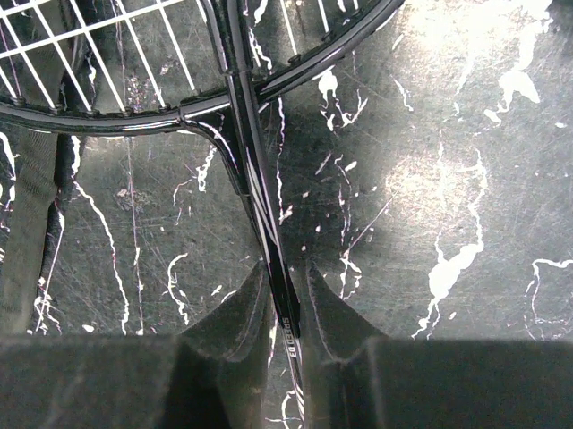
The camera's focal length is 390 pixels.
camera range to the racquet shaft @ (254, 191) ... 123 millimeters.
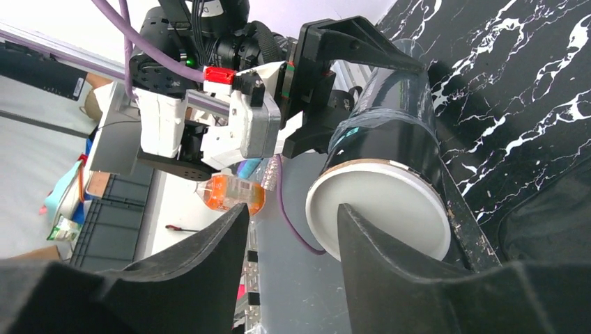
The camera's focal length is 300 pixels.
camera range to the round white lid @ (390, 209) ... 132 millimeters.
